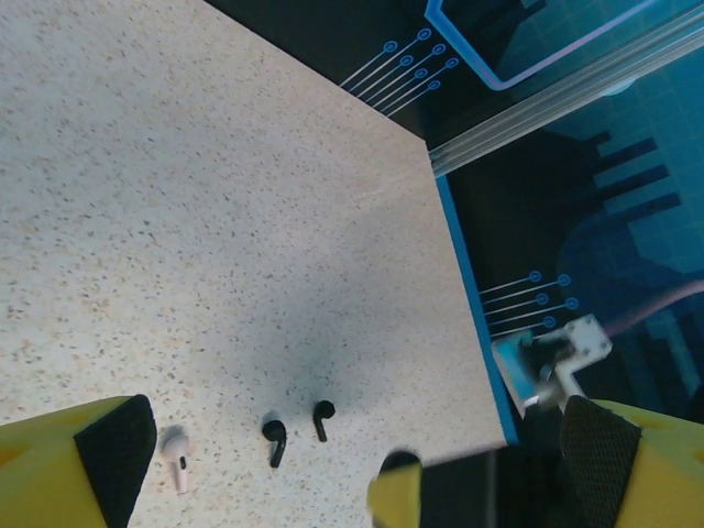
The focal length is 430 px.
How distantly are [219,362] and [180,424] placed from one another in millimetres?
49

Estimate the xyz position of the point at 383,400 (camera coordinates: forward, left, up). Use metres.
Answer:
(0.427, -0.031, -0.137)

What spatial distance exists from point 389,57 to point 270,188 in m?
0.272

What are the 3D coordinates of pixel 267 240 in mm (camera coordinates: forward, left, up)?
(379, 74, 20)

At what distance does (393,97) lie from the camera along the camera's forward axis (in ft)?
2.034

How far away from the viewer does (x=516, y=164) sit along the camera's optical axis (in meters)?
0.713

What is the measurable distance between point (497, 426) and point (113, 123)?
0.583 m

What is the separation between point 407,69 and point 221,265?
0.396 meters

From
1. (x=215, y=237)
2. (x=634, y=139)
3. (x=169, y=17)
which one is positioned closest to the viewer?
(x=215, y=237)

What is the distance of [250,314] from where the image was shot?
13.33 inches

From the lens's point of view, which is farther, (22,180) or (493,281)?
(493,281)

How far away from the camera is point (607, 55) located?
608mm

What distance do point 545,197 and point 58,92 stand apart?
641 millimetres

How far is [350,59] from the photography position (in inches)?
21.18

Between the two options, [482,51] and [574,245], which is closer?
[482,51]

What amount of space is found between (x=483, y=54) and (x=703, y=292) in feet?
1.370

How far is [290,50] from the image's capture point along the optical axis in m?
0.505

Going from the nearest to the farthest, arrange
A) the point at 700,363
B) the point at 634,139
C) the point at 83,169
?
the point at 83,169
the point at 700,363
the point at 634,139

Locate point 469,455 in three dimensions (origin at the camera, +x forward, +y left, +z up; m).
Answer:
(0.193, -0.053, -0.088)

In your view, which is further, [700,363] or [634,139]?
[634,139]

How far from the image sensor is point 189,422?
0.272 metres

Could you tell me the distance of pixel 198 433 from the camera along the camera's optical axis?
274mm

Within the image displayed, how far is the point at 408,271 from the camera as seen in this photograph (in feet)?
1.816
